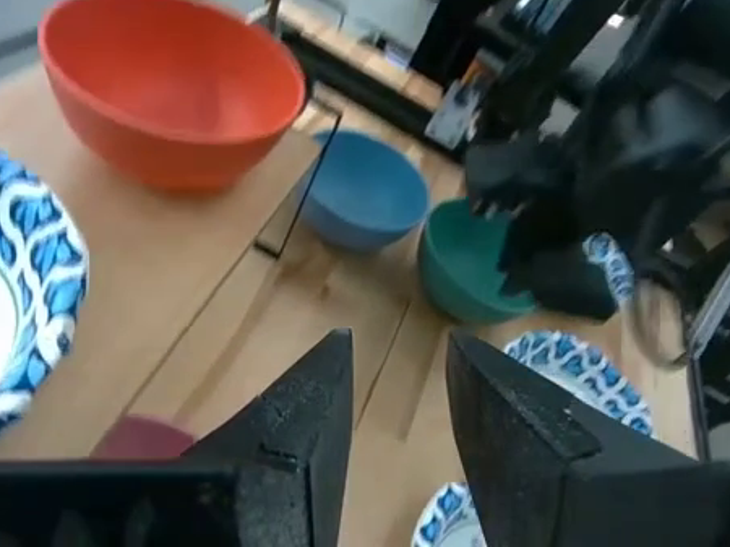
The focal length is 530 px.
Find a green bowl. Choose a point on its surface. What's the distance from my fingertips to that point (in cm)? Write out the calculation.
Where the fingertips would meet: at (402, 351), depth ≈ 11.0 cm
Green bowl: at (463, 237), depth ≈ 59.7 cm
Ahead = object depth - fingertip depth = 59.7 - 11.0 = 48.7 cm
Right of the fingertips ≈ 11.4 cm
Down from the fingertips ≈ -4.4 cm
Distance = sqrt(ahead^2 + right^2 + down^2) = sqrt(48.7^2 + 11.4^2 + (-4.4)^2) = 50.2 cm
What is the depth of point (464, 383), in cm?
9.0
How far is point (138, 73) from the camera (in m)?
0.351
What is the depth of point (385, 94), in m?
0.780
